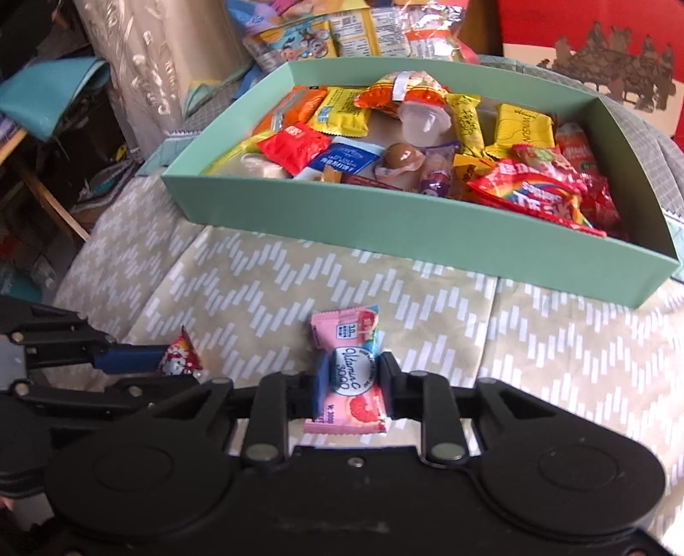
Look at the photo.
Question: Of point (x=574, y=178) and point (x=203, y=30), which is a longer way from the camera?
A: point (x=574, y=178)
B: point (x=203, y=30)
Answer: B

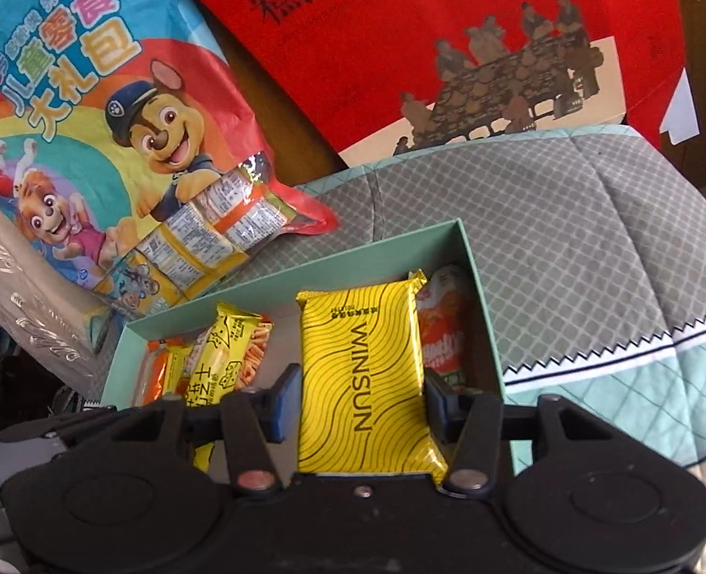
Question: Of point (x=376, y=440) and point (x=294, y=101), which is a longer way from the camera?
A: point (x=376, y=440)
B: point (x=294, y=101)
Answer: B

